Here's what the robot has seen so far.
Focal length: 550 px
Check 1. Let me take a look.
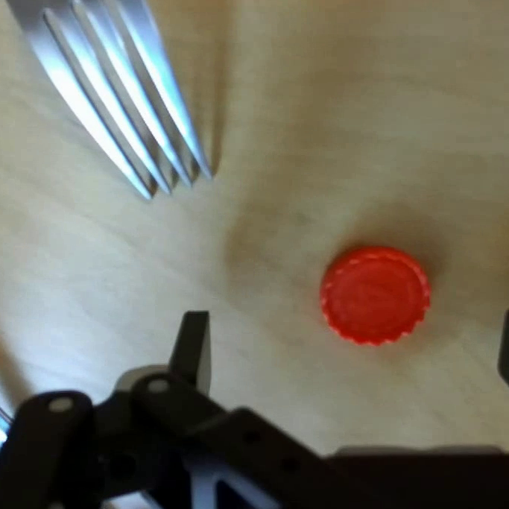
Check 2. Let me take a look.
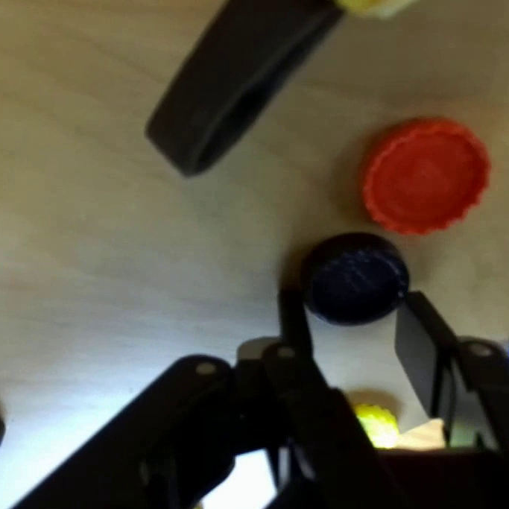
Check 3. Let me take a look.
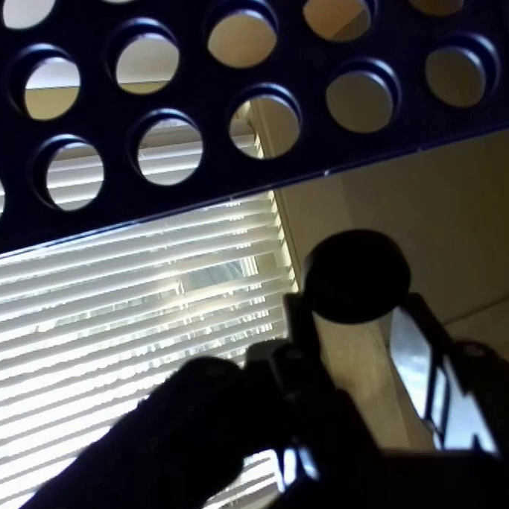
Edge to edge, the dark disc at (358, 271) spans 33 millimetres.
